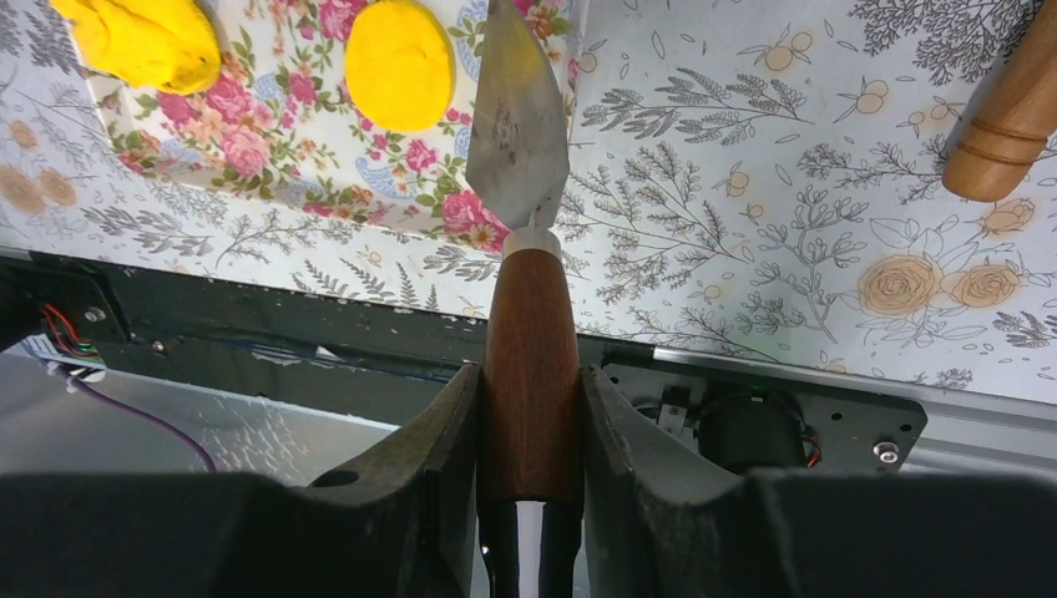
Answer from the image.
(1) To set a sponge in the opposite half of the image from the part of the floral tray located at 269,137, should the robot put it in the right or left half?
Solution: right
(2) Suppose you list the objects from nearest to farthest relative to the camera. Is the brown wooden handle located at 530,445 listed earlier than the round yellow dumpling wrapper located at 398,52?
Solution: yes
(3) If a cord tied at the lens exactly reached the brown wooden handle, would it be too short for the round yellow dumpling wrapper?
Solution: yes
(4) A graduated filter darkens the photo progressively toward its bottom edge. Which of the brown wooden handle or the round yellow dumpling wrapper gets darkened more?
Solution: the brown wooden handle
